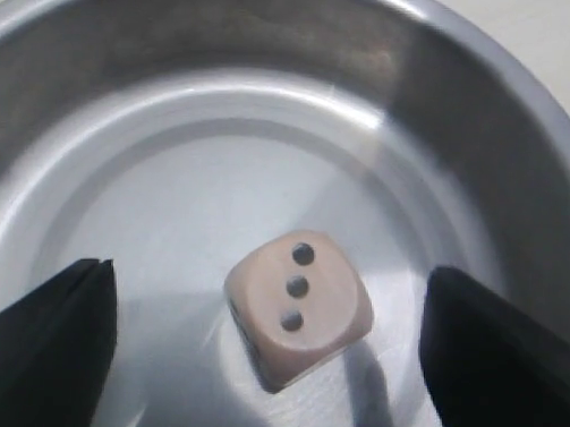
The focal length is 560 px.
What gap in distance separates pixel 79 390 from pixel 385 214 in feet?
0.336

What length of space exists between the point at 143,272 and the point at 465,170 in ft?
0.323

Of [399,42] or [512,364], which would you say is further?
[399,42]

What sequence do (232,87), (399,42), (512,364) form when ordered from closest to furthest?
(512,364), (399,42), (232,87)

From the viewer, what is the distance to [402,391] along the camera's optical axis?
6.05 inches

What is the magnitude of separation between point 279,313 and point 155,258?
50 millimetres

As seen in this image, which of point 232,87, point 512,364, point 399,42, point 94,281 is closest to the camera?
point 512,364

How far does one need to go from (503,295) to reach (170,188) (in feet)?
0.334

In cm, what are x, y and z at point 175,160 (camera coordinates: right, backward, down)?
(-3.5, -17.8, -1.7)

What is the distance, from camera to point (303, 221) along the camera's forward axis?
171 mm

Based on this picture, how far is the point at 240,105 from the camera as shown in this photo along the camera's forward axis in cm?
18.6

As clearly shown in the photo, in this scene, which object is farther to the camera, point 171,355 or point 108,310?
point 171,355

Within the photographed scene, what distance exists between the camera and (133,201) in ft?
0.561

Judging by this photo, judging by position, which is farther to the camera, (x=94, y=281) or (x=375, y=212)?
(x=375, y=212)

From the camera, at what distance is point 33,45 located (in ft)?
0.491

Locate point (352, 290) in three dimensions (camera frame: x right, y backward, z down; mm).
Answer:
(16, -136, 18)

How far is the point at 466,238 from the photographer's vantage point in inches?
6.54

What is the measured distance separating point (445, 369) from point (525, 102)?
74mm

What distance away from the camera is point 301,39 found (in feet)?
0.572

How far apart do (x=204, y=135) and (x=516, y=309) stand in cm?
11.4

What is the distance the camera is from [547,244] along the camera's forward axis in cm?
14.2

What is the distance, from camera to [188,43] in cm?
17.5

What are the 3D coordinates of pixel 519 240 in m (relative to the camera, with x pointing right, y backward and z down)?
(0.062, -0.151, 0.007)
